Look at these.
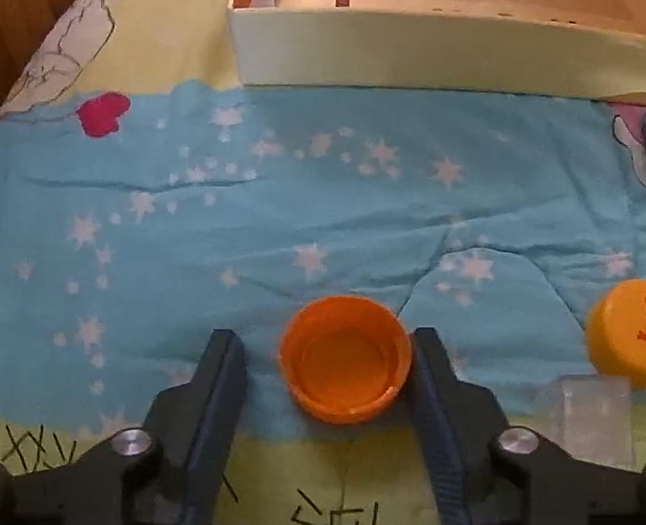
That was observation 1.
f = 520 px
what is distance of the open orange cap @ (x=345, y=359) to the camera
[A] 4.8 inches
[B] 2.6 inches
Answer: A
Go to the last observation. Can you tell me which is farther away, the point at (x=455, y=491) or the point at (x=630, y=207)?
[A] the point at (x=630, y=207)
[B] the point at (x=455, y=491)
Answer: A
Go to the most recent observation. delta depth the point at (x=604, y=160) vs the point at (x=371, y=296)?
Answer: 0.9 inches
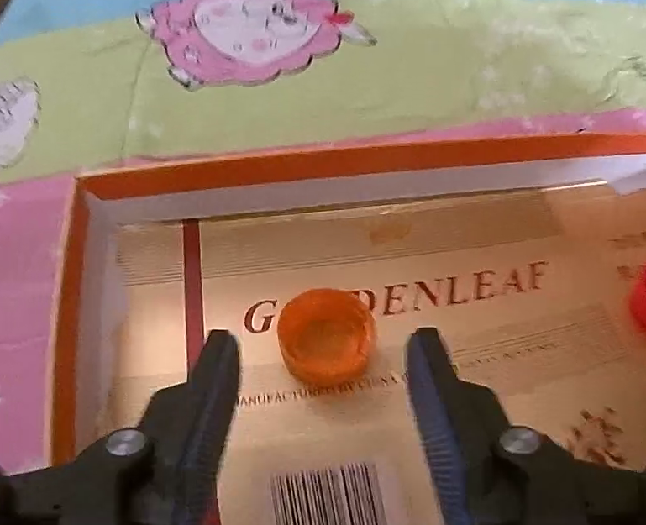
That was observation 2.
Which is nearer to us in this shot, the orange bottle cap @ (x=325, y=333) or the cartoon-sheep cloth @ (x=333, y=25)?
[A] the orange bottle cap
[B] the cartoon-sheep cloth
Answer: A
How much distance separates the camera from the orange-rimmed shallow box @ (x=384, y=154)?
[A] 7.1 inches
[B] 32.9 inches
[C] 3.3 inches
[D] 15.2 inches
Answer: A
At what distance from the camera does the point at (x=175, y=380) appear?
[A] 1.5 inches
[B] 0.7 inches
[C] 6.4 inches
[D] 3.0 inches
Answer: C
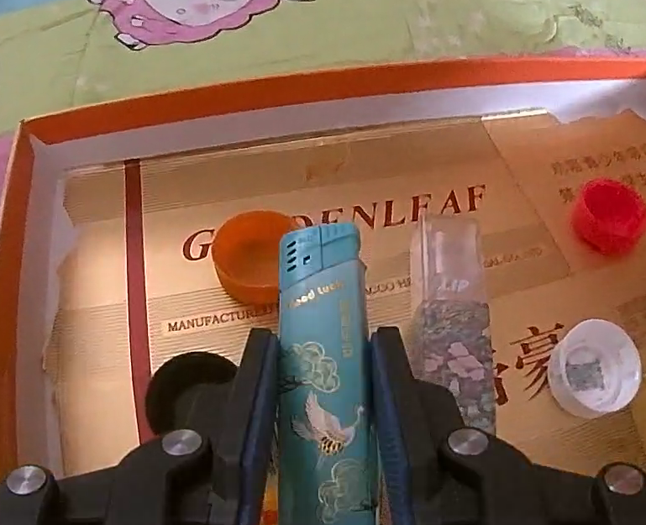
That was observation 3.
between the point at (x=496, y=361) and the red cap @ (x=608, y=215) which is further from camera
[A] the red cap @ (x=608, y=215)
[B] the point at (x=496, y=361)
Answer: A
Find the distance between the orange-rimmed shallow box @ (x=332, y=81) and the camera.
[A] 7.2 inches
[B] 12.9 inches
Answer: A
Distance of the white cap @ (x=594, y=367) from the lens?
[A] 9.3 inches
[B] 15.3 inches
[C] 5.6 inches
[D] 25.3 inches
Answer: C
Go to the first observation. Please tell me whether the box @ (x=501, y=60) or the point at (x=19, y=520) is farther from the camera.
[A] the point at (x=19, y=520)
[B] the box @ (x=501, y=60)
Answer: B
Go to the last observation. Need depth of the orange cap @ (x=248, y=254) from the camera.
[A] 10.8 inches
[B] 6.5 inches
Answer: B
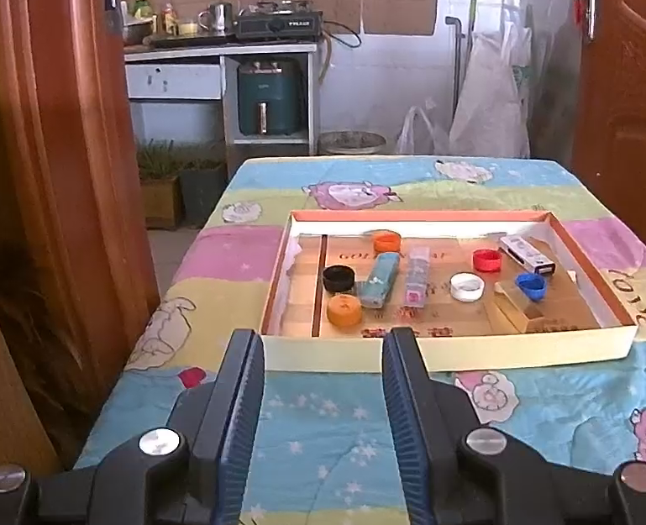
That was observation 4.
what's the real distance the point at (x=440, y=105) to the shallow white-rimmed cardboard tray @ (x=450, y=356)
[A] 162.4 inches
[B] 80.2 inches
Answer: B
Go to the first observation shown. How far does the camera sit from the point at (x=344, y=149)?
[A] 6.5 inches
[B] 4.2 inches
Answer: A
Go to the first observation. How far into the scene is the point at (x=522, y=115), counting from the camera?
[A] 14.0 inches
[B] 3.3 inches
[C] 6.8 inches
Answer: C
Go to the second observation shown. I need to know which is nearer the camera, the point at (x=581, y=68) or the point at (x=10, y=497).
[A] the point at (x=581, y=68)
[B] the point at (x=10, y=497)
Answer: B
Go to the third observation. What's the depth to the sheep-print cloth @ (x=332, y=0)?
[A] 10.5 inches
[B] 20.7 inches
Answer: A
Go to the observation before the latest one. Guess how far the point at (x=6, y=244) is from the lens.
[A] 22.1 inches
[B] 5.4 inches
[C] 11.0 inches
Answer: B
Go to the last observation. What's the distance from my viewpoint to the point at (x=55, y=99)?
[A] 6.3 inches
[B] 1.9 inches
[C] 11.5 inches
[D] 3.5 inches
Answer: C
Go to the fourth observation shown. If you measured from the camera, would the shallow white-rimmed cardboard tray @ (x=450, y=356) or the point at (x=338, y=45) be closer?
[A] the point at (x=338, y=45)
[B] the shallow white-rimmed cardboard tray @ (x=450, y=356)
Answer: B
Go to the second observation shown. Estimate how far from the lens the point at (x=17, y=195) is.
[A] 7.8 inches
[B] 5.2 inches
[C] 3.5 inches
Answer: A
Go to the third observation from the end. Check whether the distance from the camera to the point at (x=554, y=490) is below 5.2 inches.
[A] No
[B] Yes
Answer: B
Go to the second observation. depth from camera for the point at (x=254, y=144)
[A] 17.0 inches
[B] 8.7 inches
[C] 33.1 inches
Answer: B
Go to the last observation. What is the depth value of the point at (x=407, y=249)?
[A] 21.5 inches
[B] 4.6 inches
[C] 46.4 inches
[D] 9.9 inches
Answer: A
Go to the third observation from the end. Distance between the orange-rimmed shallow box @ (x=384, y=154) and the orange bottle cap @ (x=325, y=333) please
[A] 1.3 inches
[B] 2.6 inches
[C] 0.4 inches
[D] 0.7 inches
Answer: B
